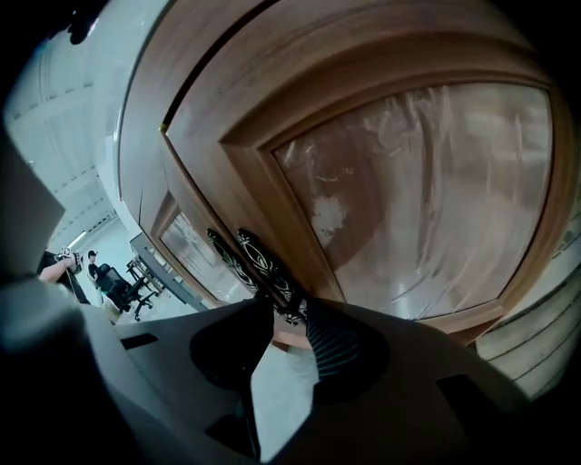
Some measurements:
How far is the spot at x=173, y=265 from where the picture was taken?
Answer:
8.9 inches
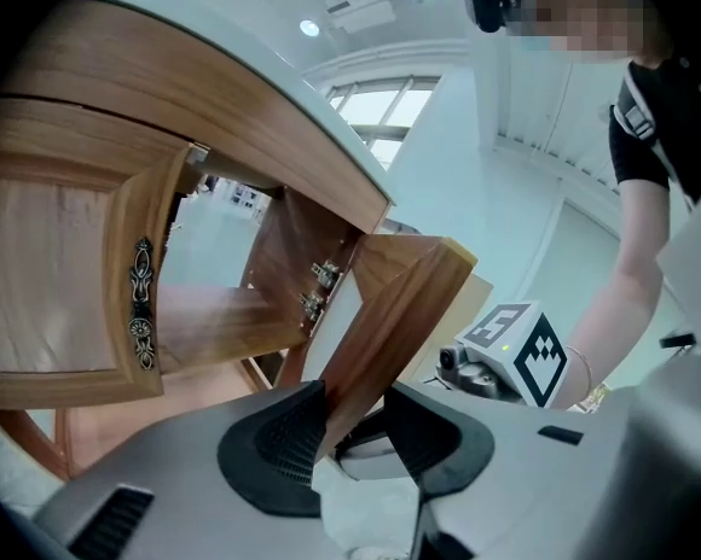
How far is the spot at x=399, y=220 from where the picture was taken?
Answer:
96.5 inches
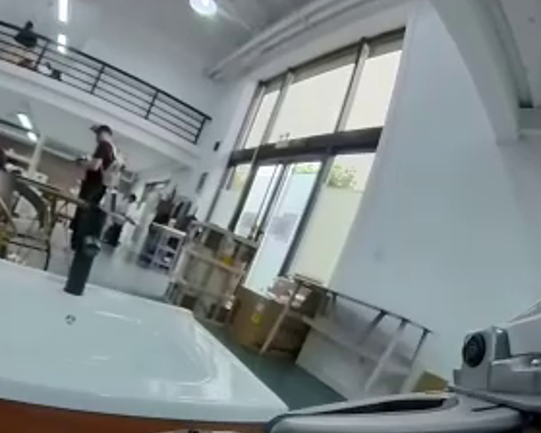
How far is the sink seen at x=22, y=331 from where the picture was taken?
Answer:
10.0 inches
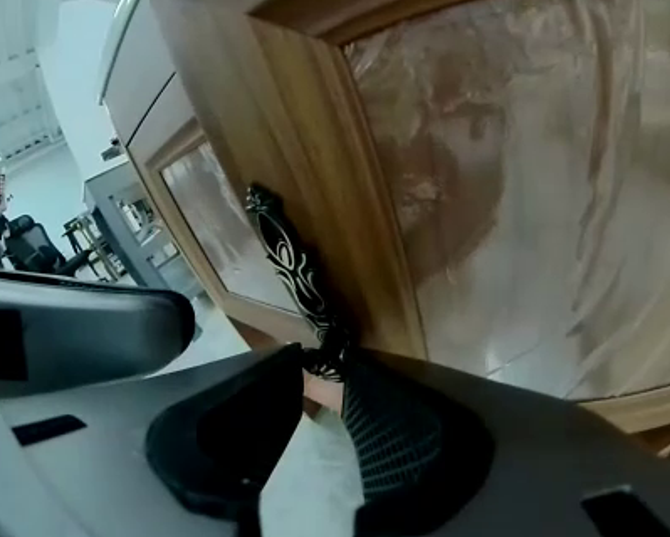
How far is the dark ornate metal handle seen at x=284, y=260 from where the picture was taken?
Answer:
4.7 inches
